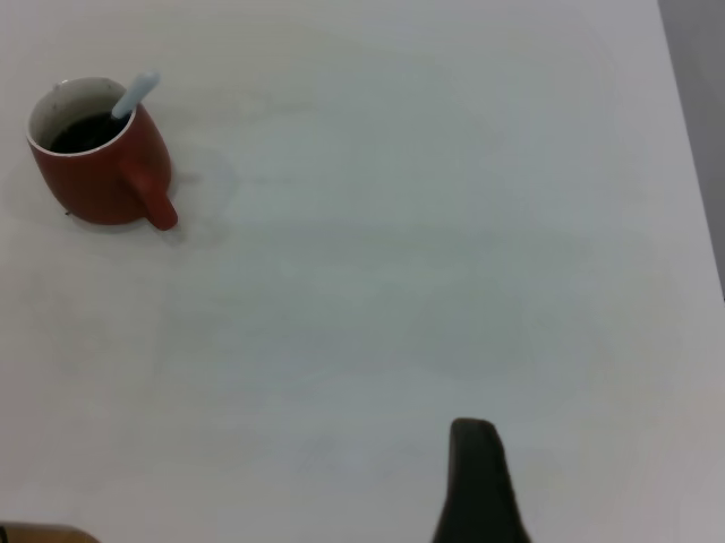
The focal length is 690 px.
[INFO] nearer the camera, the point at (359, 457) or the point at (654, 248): The point at (359, 457).
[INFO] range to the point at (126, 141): 465 mm.
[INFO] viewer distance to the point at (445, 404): 485 mm.
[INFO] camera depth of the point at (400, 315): 518 mm.
